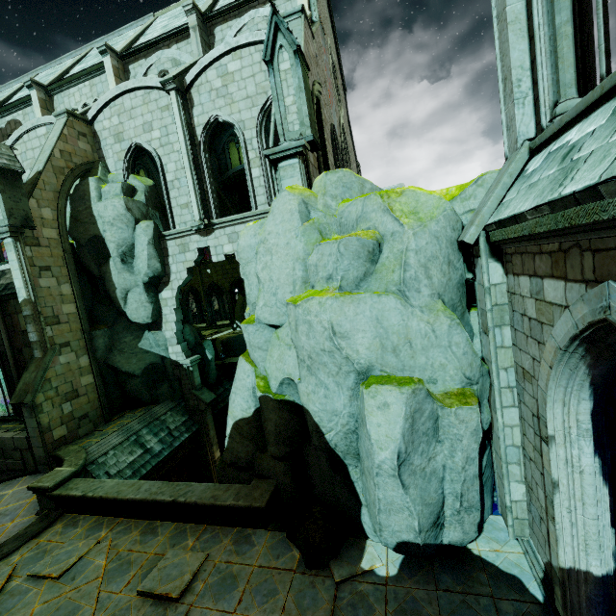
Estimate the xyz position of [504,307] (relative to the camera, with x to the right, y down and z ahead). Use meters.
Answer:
(3.61, -0.01, 5.65)

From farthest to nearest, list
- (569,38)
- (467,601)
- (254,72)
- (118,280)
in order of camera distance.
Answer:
(118,280)
(254,72)
(467,601)
(569,38)

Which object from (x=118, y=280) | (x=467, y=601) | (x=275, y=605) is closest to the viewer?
(x=467, y=601)

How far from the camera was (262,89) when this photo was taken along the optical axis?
43.5 ft

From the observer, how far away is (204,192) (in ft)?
47.9

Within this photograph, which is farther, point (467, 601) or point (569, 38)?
point (467, 601)

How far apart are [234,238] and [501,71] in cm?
1120

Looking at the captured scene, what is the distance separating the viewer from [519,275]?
4945mm

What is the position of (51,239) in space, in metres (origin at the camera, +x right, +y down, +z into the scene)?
(-11.02, -2.96, 13.23)

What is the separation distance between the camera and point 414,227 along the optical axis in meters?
5.91

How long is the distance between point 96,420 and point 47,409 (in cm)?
226

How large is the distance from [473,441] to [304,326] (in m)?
3.67

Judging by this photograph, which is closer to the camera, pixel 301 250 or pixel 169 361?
pixel 301 250

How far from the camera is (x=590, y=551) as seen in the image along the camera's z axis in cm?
426

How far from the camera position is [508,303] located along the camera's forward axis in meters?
5.61

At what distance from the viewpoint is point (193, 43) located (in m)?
16.2

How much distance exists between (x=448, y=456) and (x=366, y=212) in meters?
5.05

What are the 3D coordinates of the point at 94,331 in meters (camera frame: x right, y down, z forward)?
(-9.90, 1.09, 14.30)

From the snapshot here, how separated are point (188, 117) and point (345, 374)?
14.3 metres

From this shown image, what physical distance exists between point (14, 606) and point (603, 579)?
11033 millimetres

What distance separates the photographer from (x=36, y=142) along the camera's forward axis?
16.7 m

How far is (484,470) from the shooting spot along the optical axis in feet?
21.9
